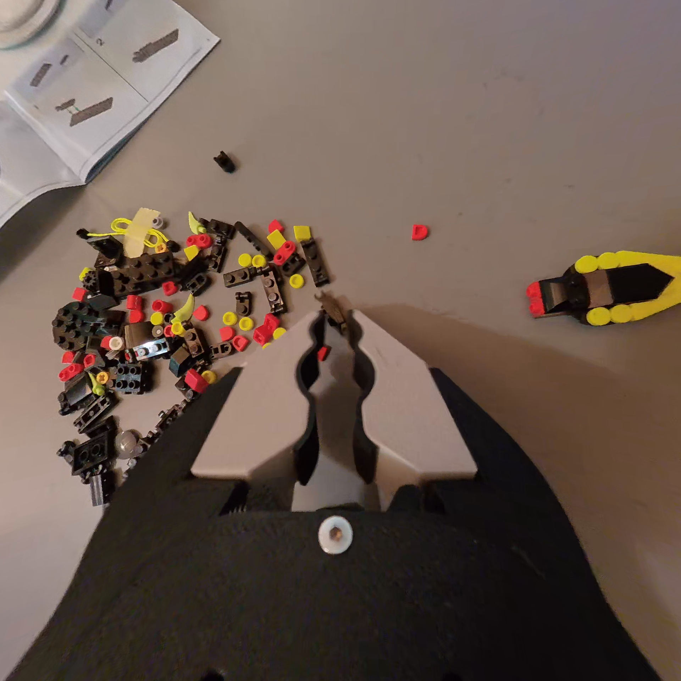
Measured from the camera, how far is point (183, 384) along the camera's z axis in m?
0.161

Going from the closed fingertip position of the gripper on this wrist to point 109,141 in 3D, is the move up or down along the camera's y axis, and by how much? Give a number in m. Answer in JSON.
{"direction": "up", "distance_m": 0.120}

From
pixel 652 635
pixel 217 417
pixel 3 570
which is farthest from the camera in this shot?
pixel 3 570

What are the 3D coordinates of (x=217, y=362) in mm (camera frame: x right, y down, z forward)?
(-72, 13, 166)

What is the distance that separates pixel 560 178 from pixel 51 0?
37.7 cm

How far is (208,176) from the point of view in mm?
183

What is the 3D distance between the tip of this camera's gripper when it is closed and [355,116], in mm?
122

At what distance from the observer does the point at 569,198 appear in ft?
0.480

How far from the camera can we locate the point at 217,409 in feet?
0.261

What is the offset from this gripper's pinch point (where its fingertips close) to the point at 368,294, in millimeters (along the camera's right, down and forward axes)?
(15, -11, 4)

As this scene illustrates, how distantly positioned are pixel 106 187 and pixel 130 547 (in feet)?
0.771

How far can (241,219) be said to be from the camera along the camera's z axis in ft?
0.575

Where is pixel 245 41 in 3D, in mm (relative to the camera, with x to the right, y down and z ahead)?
(-63, -200, 191)

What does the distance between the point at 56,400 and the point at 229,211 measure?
161 millimetres

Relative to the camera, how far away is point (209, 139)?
7.34 inches

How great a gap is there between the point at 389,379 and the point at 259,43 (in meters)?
0.242

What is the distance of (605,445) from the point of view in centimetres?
13.0

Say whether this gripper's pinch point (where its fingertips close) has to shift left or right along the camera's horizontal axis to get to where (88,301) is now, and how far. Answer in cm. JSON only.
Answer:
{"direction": "left", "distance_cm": 15.7}

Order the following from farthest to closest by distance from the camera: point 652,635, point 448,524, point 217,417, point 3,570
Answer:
point 3,570
point 652,635
point 217,417
point 448,524

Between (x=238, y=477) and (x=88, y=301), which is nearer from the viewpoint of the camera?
(x=238, y=477)

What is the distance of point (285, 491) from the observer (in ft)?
0.244

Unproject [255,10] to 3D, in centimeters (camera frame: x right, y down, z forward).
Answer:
(-5.7, -22.3, 19.3)

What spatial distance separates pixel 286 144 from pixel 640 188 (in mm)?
191

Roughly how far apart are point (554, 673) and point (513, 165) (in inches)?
7.51

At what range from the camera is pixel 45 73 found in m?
0.208

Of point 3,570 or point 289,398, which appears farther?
point 3,570

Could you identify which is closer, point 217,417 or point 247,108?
point 217,417
